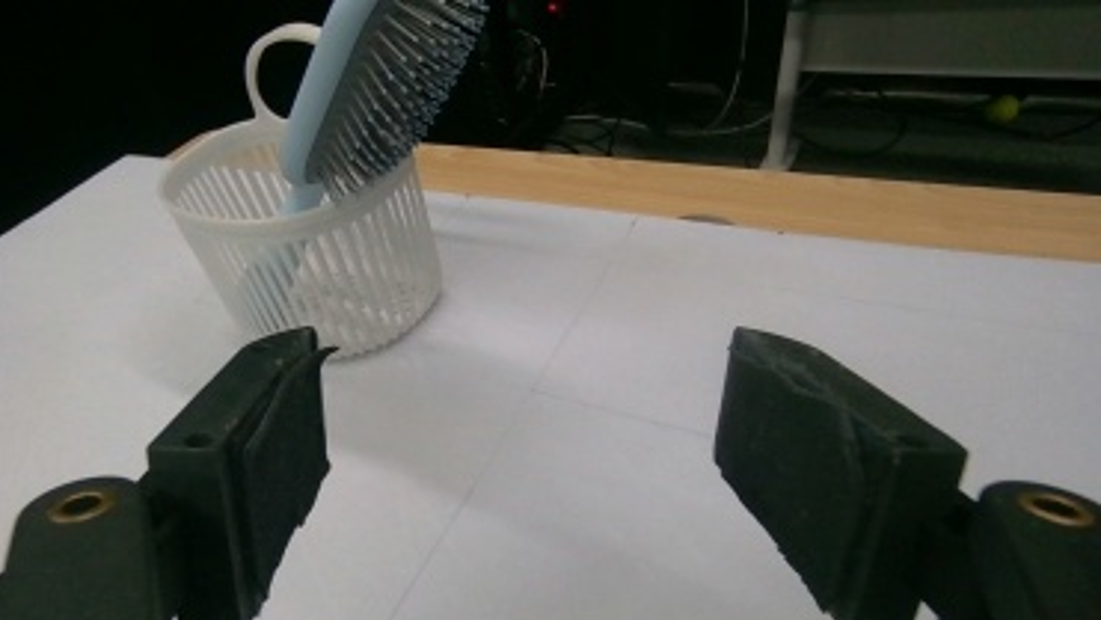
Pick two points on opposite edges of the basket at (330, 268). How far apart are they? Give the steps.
Physical span ≈ 15.4 cm
Edge pixels: (166, 172), (437, 292)
Span in the image = sqrt((437 - 166)^2 + (292 - 172)^2) = 296 px
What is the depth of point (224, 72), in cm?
146.1
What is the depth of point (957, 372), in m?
0.264
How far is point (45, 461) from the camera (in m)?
0.329
